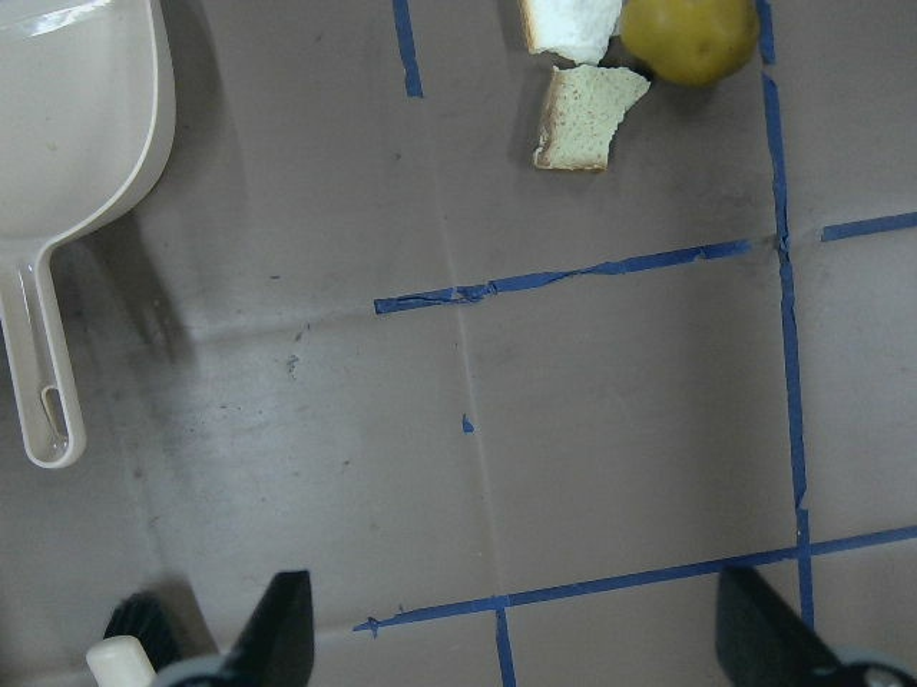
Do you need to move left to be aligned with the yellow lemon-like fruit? nope
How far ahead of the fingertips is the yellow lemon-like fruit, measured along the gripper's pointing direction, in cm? 26.0 cm
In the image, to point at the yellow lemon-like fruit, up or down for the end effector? up
